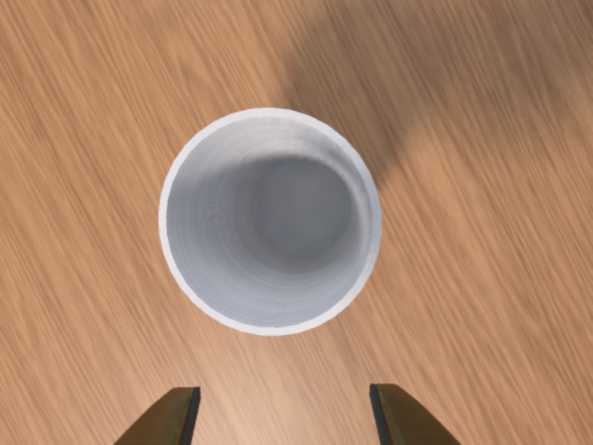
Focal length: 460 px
Depth estimate for the cup at <270, 221>, please.
[1] 30 millimetres [2] 126 millimetres [3] 260 millimetres [4] 61 millimetres
3
Quick one: depth of the spot at <111, 336>?
[1] 289 millimetres [2] 628 millimetres [3] 426 millimetres
1
Report the depth value at the spot at <56, 236>.
[1] 632 millimetres [2] 132 millimetres [3] 289 millimetres [4] 60 millimetres
3
Estimate how far from the lens the spot at <349, 314> is.
[1] 262 millimetres [2] 151 millimetres
1
Please report the distance between the lens and the spot at <53, 226>.
[1] 447 millimetres [2] 693 millimetres [3] 289 millimetres
3
Guess how far the spot at <317, 70> is from the lens.
[1] 122 millimetres [2] 252 millimetres
2
